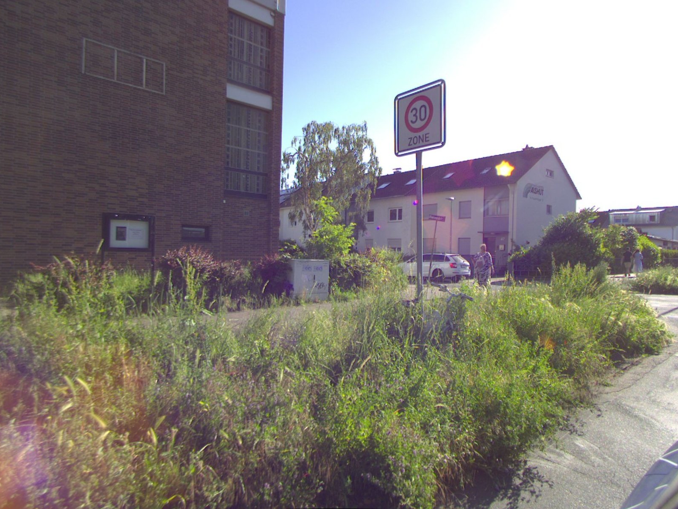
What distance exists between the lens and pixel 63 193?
10.7m

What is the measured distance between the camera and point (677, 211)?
72.4 metres

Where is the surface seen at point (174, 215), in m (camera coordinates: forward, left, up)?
(12.63, 4.96, 1.14)

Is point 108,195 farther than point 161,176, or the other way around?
point 161,176

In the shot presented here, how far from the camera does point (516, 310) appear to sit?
19.6 feet

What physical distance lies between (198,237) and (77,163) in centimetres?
384

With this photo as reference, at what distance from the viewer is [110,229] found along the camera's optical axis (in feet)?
27.2

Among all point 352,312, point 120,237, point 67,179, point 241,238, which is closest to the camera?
point 352,312

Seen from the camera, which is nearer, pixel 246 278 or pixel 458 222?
pixel 246 278

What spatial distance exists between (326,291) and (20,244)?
7573 millimetres

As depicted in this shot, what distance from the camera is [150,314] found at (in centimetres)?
832

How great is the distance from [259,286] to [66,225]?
17.8ft

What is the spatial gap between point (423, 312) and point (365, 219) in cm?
3457

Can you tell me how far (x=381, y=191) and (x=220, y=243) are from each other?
1108 inches

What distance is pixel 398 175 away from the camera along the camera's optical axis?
141ft

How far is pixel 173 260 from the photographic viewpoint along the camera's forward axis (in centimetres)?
876

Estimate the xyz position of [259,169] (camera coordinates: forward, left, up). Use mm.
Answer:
(14819, 2819, 2871)

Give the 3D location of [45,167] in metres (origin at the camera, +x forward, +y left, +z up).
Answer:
(10.46, 7.37, 2.10)

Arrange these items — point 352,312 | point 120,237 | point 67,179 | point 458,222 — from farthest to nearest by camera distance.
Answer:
point 458,222 > point 67,179 > point 120,237 > point 352,312

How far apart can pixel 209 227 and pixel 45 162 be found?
4.64 meters

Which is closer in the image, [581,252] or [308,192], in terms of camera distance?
[581,252]

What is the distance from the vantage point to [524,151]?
33286 millimetres

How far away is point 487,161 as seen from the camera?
1374 inches
